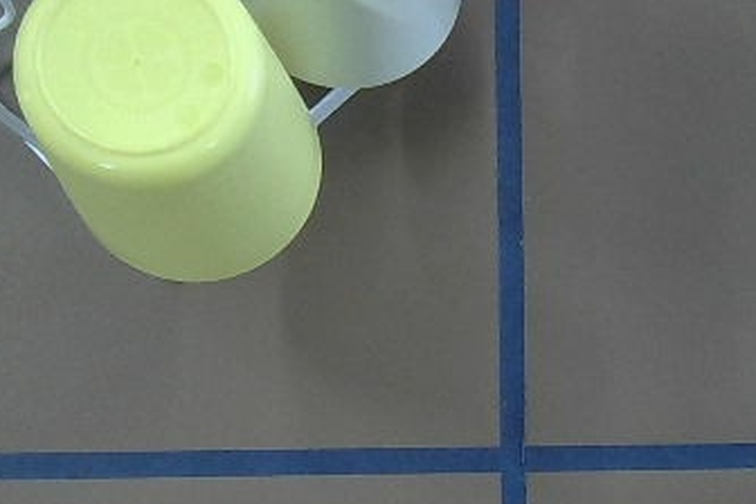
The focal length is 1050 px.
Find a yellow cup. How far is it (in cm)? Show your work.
Position in the image: (160, 106)
Edges: (62, 181), (269, 50)
Size in the image = √((269 - 62)² + (181 - 50)²) = 245 px
Physical size ≈ 6.0 cm
Depth = focal length × physical size / size in the image = 1050 × 6.0 / 245 = 25.7 cm
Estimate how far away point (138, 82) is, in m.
0.24
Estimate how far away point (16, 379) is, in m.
0.39
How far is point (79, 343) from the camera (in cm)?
39.3
